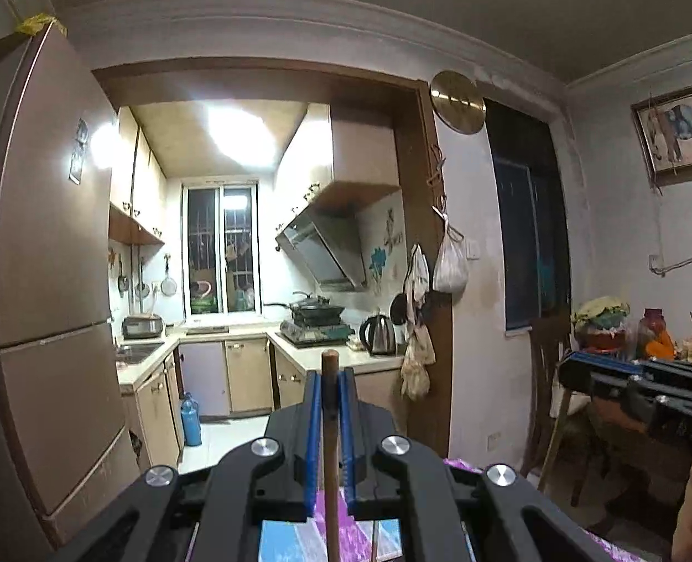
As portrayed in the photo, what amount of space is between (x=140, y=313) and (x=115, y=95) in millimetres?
2246

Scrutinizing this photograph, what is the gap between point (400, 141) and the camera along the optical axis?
164.1 centimetres

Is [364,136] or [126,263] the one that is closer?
[364,136]

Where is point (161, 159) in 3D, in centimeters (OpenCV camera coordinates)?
(-158.7, -107.8, 251.0)

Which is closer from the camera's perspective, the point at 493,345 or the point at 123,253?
the point at 493,345

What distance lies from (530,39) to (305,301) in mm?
2320

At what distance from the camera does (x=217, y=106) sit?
6.143ft

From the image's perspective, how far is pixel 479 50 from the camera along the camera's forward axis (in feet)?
5.136

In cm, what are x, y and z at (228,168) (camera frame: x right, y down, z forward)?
(-113.3, -111.2, 304.8)

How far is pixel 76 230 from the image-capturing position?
66.4cm

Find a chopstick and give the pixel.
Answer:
(332, 492)

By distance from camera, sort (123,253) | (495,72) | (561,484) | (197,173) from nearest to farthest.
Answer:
(561,484)
(495,72)
(123,253)
(197,173)

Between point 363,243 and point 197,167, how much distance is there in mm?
1830

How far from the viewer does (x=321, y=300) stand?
2.258m

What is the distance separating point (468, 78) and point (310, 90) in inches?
32.97

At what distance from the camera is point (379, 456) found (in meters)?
0.073

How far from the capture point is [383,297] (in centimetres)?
201.0

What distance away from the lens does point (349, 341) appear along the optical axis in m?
2.000
